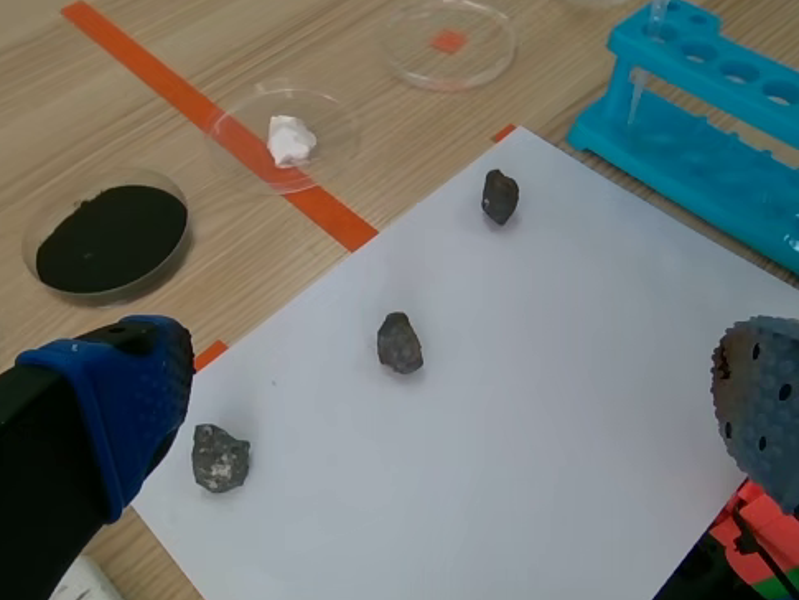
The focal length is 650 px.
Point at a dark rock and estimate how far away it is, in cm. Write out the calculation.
Location: (219, 457)
Opposite edges: (221, 429), (221, 492)
Size in pixels = 492 - 429 = 63 px
Physical size ≈ 2.7 cm
Distance from the camera = focal length · physical size / size in pixels = 650 · 2.7 / 63 = 27.9 cm
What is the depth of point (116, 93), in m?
0.424
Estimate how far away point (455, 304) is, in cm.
32.7
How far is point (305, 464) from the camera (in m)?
0.284
